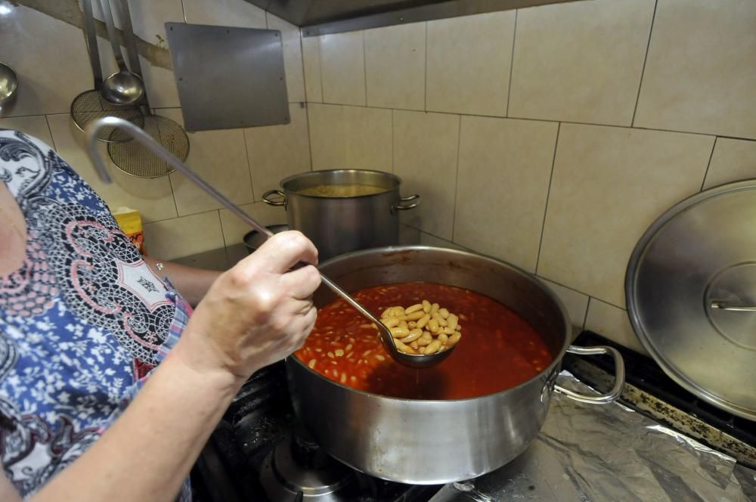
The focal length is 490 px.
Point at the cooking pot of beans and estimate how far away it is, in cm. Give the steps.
Location: (447, 391)
Edge pixels: (289, 382), (615, 351)
Span in the image = √((615 - 289)² + (382 - 351)²) = 327 px
Real span ≈ 50.0 cm
Distance = focal length × real span / span in the image = 490 × 50.0 / 327 = 74.9 cm
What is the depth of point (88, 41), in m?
1.011
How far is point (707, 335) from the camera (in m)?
0.701
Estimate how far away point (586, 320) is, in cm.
88.2
